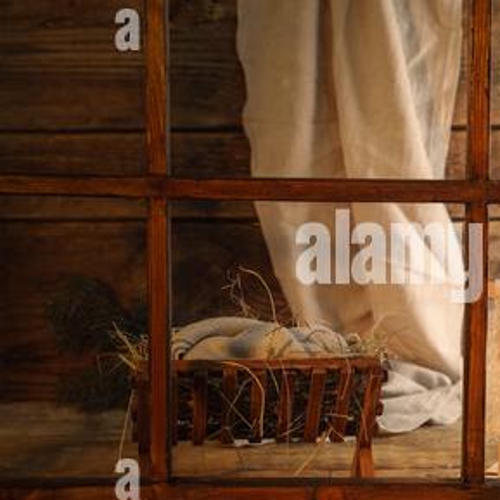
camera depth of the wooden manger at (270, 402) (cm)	146
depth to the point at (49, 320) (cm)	170
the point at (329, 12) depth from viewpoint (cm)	163
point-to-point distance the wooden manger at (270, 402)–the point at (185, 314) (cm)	29
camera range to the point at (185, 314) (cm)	172
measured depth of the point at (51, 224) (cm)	171
